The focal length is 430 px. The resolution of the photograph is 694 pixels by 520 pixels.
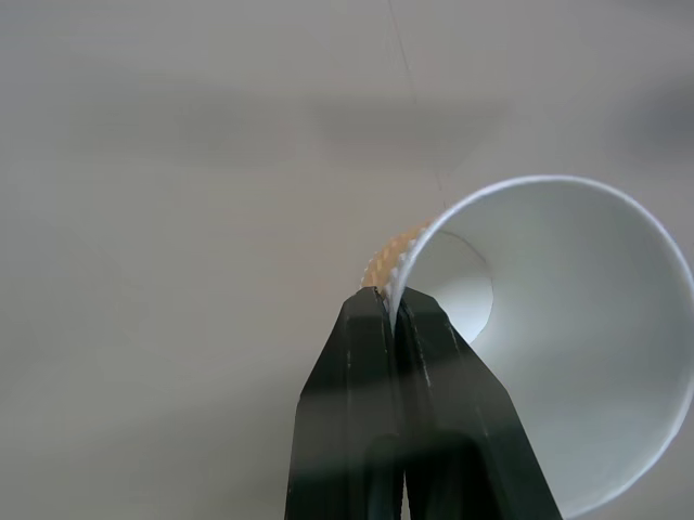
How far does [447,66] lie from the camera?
22.6 centimetres

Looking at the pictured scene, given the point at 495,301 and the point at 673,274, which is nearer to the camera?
the point at 673,274

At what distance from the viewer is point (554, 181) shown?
0.075 m

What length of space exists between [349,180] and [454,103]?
0.272 ft

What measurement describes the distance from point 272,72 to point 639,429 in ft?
0.554

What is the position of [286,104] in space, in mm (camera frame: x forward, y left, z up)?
(178, 23, 65)

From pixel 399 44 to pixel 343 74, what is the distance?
0.130 ft

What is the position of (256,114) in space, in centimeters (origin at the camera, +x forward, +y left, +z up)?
(17.2, 3.4, 5.9)

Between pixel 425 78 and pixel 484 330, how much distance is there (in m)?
0.135

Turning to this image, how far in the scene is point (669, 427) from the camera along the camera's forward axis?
0.083m

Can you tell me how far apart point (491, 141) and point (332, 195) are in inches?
4.35

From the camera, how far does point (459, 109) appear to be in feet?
0.749

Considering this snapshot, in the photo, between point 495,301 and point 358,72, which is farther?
point 358,72

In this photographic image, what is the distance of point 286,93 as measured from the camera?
0.585 feet

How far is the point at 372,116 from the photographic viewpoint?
0.200 metres

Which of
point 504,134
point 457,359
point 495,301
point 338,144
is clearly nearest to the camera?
point 457,359

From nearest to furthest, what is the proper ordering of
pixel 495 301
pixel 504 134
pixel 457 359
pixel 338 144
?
pixel 457 359 → pixel 495 301 → pixel 338 144 → pixel 504 134

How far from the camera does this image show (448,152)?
0.731 ft

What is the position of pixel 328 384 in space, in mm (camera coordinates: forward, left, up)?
(65, 2, -19)

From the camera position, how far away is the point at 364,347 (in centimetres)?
7.0

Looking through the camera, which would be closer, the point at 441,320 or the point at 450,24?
the point at 441,320

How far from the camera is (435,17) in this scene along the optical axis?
223mm

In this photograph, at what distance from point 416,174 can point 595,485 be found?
6.13 inches
